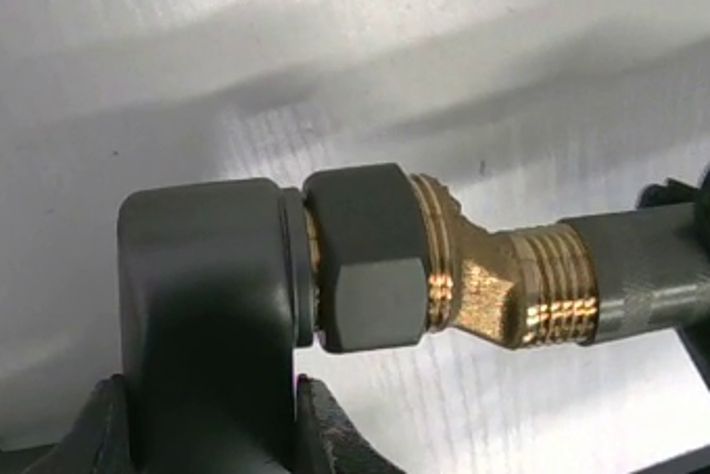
<question>narrower than 4 centimeters, the dark hexagonal nut at x=364, y=207?</question>
<answer>yes</answer>
<question>I'd like the real length of the dark hexagonal nut at x=364, y=207, please. No need to be exact. Tell me briefly.</question>
<answer>About 3 centimeters, I think.</answer>
<question>In this picture, how far from the camera is the dark hexagonal nut at x=364, y=207? No need to be exact. Tell me briefly.</question>
<answer>I'd estimate 12 centimeters.</answer>
